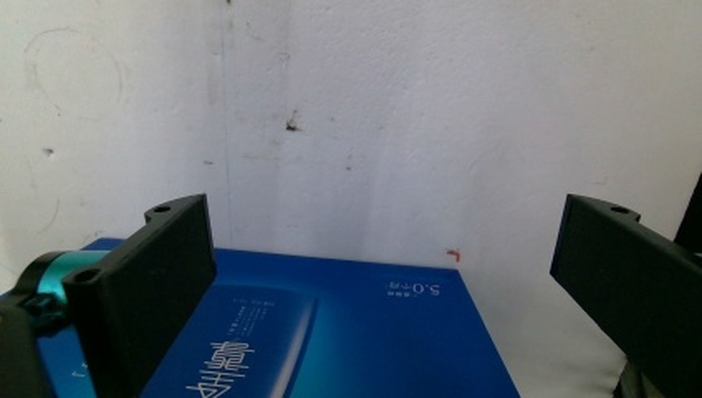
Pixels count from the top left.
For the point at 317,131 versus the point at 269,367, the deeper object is the point at 317,131.
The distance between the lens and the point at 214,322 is 172 mm.
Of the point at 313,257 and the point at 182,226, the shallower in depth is the point at 182,226.
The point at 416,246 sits 243 mm from the camera.
